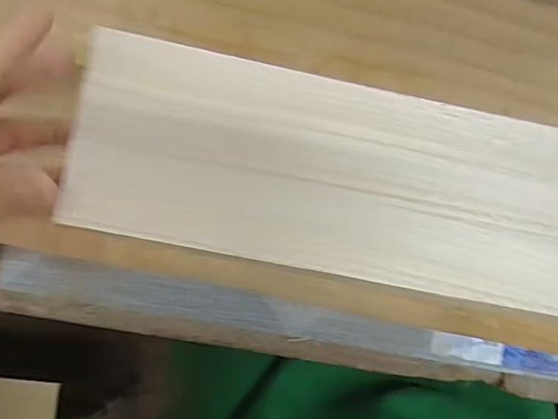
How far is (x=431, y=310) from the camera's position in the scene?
0.334 m

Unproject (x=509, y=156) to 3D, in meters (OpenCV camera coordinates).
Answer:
(0.116, -0.026, 0.242)

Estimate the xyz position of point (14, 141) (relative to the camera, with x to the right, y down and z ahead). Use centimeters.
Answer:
(-14.2, -3.5, 30.0)

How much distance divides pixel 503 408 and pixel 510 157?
236 mm

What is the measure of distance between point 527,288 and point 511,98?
176 mm

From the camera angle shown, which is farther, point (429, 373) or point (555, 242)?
point (429, 373)

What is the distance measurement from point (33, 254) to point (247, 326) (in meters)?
0.151

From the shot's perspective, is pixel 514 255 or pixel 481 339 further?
pixel 481 339

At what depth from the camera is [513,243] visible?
9.40 inches

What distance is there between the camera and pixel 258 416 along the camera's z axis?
1.209ft

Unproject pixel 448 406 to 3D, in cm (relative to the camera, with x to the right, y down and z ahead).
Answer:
(13.8, 15.9, 37.4)

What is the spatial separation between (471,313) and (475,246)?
11.3 centimetres

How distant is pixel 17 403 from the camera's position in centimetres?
57.1

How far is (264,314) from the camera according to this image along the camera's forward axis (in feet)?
1.135

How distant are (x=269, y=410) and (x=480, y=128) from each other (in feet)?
0.837

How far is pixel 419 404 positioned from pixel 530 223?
201 mm

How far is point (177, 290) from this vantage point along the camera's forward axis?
1.146ft

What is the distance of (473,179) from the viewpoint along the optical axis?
0.242m

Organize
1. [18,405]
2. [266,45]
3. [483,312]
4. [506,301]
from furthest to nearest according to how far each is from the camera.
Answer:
[18,405], [266,45], [483,312], [506,301]

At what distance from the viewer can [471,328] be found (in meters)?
0.331

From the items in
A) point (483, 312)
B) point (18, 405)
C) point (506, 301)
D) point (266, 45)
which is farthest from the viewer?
point (18, 405)

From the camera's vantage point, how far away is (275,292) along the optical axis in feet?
1.130

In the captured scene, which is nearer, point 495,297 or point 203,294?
point 495,297
